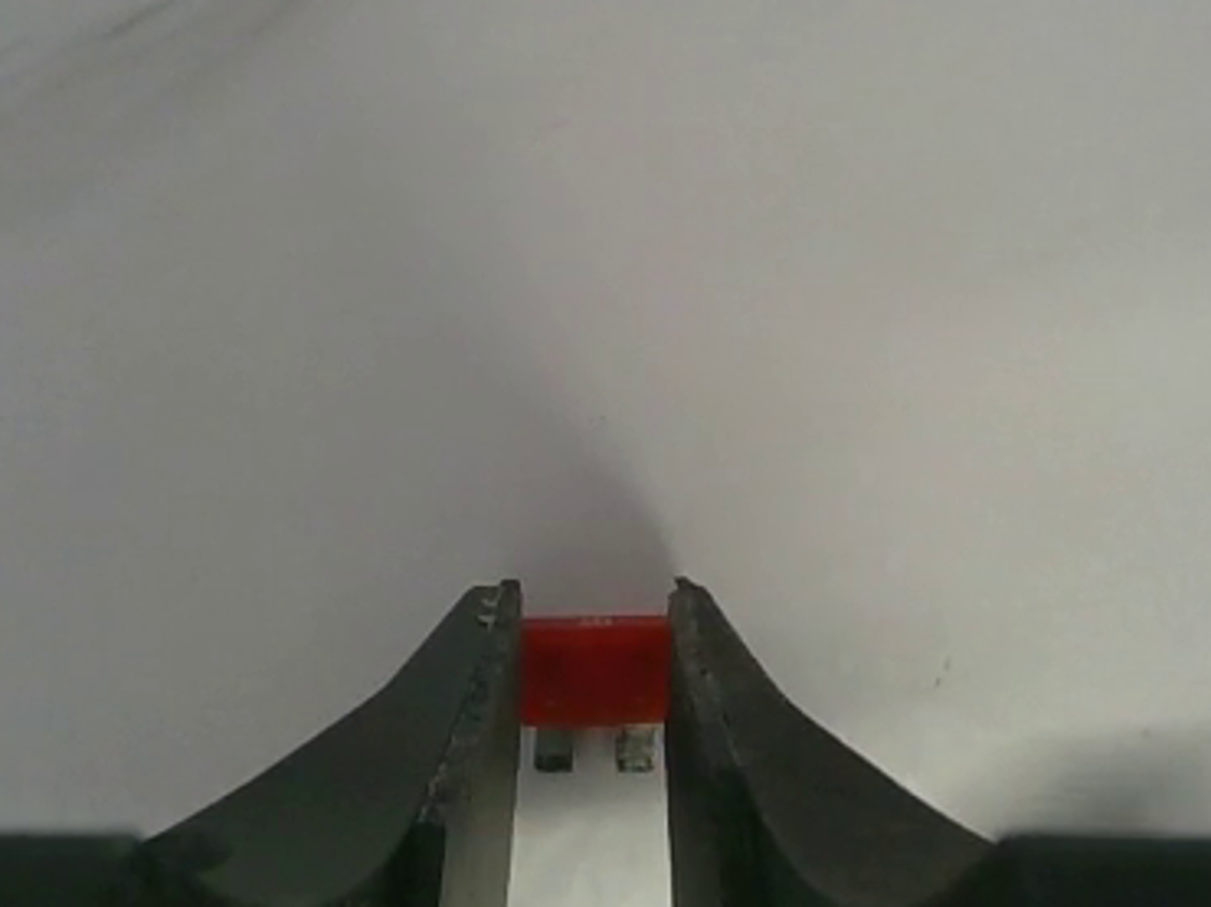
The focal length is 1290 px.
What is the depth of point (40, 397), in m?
0.146
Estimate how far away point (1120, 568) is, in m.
0.158
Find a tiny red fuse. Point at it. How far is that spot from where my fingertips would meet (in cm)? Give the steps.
Where the fingertips would meet: at (539, 602), depth ≈ 15.0 cm
Tiny red fuse: at (594, 666), depth ≈ 14.7 cm
Ahead = object depth − fingertip depth = 14.7 − 15.0 = -0.3 cm
Right of the fingertips ≈ 0.6 cm
Down from the fingertips ≈ 0.7 cm
Total distance = √(ahead² + right² + down²) = √((-0.3)² + 0.6² + 0.7²) = 1.0 cm
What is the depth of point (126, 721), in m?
0.150
